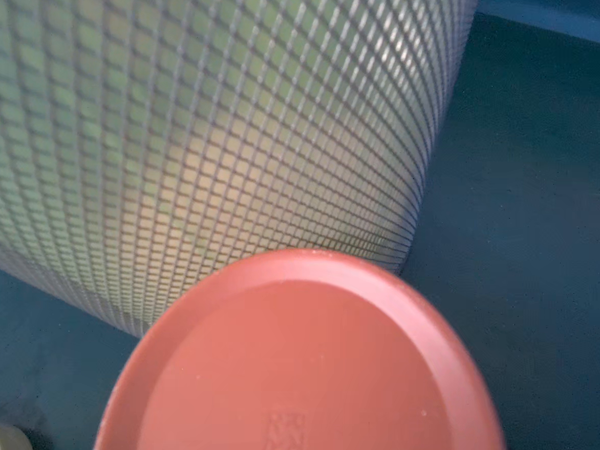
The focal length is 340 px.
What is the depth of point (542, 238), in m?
0.20
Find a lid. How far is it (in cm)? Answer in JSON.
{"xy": [302, 446], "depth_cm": 6.4}
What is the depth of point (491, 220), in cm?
21.0
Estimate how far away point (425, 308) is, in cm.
6.9
